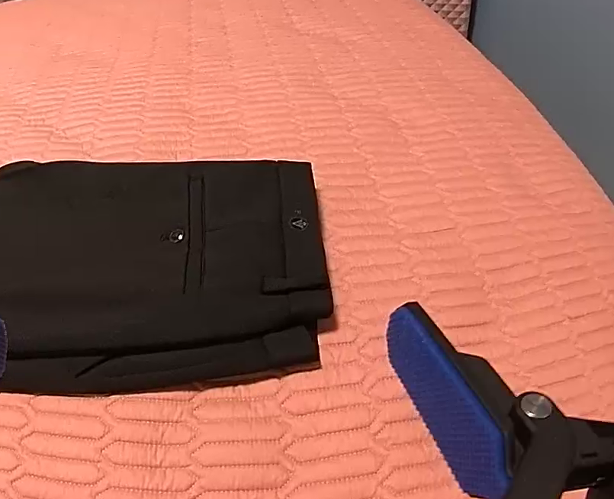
1. Q: distance between point (327, 246) and point (221, 384)?
(1) 172 millimetres
(2) 97 millimetres
(3) 305 millimetres
(4) 540 millimetres
1
2. Which one is closer to the lens, point (221, 384) or point (313, 129), in this image?
(1) point (221, 384)
(2) point (313, 129)
1
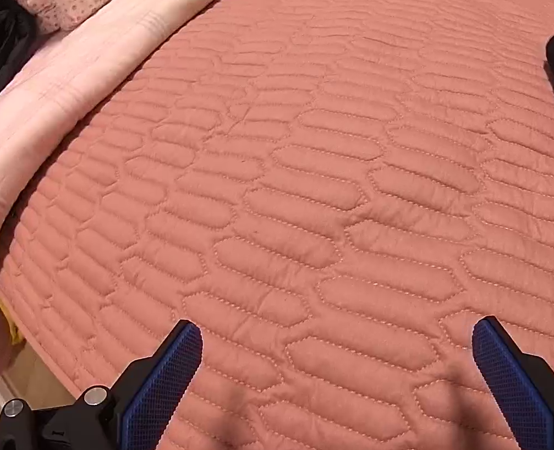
3. Q: distance between point (502, 203) and point (198, 243)?
(1) 298 millimetres
(2) 188 millimetres
2
4. Which one is closer to the lens, point (502, 203) or point (103, 192), in this image?
(1) point (103, 192)
(2) point (502, 203)
2
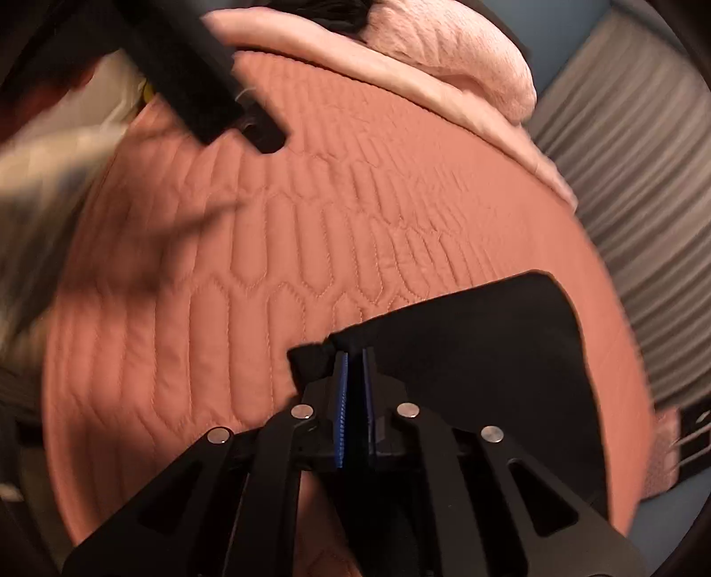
5. Q: distance between point (233, 412) and point (300, 125)?
(1) 1071 millimetres
(2) 375 millimetres
(3) 222 millimetres
(4) 633 millimetres
3
6. Which one is closer to the lens, point (228, 250) or point (233, 412), in this image?
(1) point (233, 412)
(2) point (228, 250)
1
